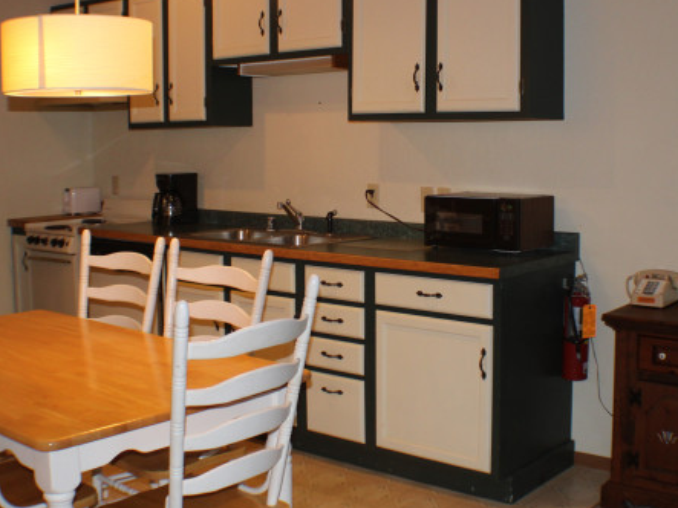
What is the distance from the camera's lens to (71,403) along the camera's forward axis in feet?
7.73

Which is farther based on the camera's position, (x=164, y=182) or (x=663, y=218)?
(x=164, y=182)

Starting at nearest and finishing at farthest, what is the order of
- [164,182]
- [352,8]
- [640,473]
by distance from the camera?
[640,473], [352,8], [164,182]

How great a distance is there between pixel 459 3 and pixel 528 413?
1654 millimetres

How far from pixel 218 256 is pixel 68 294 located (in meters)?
1.24

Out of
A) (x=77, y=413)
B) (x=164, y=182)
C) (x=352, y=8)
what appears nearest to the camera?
(x=77, y=413)

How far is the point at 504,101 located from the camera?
368 centimetres

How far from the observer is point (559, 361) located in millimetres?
3893

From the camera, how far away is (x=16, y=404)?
2354 millimetres

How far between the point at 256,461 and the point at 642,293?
1880 millimetres

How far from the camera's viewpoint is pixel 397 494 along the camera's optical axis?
371 centimetres

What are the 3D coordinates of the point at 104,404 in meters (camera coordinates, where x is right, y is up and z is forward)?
(-0.58, -0.37, 2.34)

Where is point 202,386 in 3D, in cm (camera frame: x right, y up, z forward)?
(-36, -35, 248)

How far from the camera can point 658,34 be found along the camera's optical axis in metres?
3.66

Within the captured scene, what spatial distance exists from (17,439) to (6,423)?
94 mm

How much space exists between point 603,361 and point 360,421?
1043 mm

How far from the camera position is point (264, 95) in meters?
4.97

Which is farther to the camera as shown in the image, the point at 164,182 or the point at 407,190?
the point at 164,182

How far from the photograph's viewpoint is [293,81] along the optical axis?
4.82 meters

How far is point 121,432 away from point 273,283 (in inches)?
77.0

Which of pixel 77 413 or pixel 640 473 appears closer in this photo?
pixel 77 413

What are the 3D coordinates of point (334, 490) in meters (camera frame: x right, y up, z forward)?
(-0.02, -0.93, 3.75)

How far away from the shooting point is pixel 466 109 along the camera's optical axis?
3.79 meters
